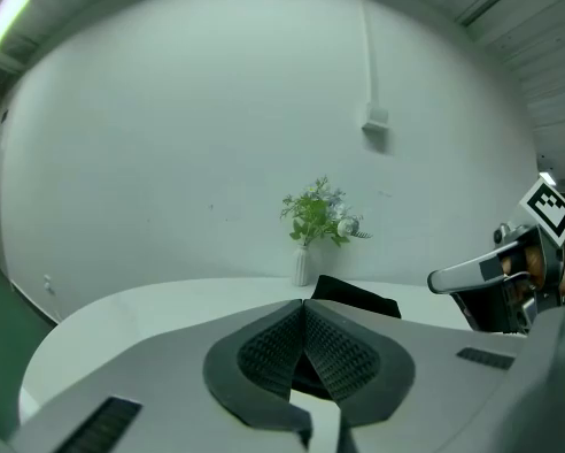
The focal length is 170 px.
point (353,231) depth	388mm
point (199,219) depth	555mm
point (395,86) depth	513mm
